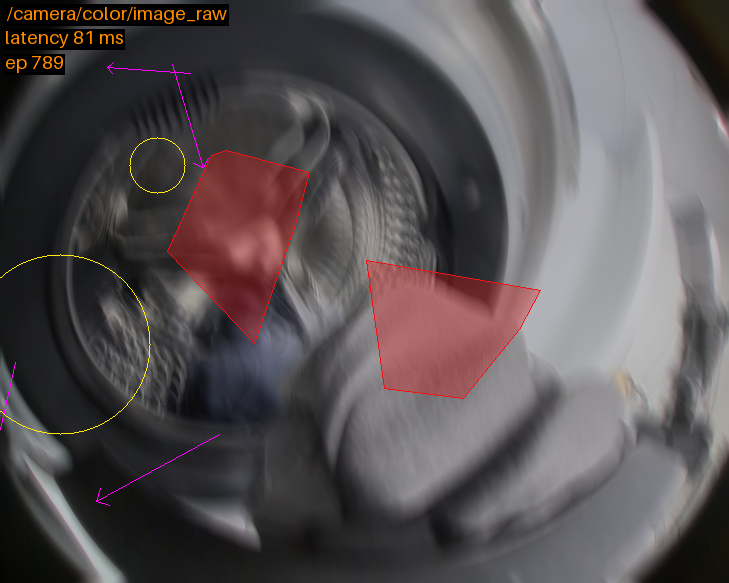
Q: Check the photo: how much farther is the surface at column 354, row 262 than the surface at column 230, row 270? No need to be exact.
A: About 16 cm.
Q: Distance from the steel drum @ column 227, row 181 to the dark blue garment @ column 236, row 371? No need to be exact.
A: About 26 cm.
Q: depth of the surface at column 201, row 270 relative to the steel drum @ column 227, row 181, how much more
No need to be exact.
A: About 3 cm.
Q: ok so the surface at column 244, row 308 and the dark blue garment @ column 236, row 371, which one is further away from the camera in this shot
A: The surface at column 244, row 308.
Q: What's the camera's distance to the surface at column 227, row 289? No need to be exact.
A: About 30 cm.
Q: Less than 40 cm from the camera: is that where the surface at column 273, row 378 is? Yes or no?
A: Yes.
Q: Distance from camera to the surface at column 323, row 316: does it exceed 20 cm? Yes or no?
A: Yes.
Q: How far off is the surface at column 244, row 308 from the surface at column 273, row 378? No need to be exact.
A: About 16 cm.
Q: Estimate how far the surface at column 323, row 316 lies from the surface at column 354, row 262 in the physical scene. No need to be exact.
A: About 14 cm.
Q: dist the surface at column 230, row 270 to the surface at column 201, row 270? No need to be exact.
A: About 5 cm.
